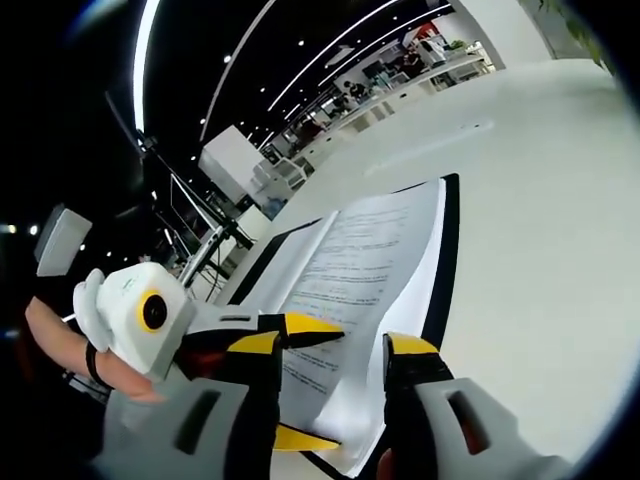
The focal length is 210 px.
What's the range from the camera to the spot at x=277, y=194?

394.9cm

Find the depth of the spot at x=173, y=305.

10.9cm

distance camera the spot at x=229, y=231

72.1cm

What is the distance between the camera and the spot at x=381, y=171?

38.6cm

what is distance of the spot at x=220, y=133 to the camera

400.3cm

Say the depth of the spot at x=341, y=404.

11.1cm

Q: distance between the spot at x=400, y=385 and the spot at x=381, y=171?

38.3cm

